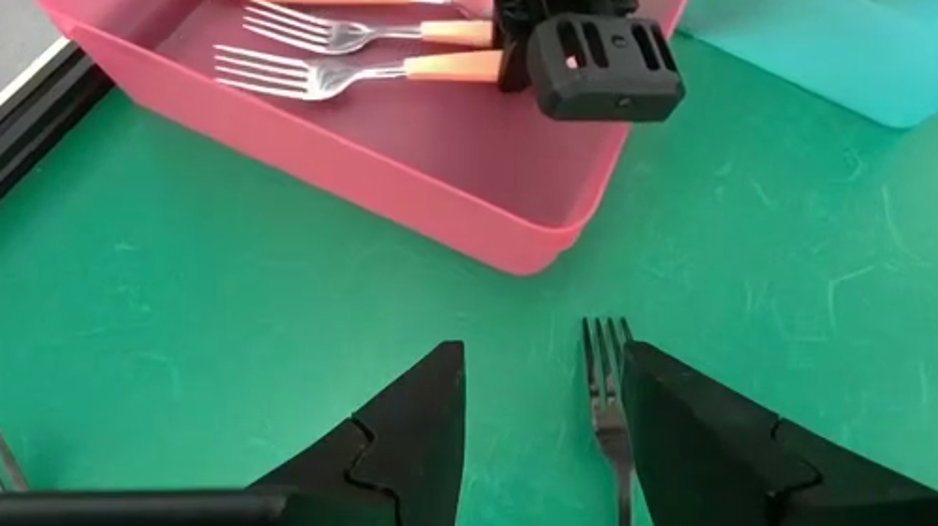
State the up/down offset of the dark metal fork @ (608, 387) from the gripper's pointing line in the end effector's frame. [metres]
down by 0.09

In this wrist-cam shot, is the dark metal fork @ (608, 387) on the left or the right side of the fingers?
right

how far ahead along the gripper direction is the dark metal fork @ (608, 387)
[metres]
0.14

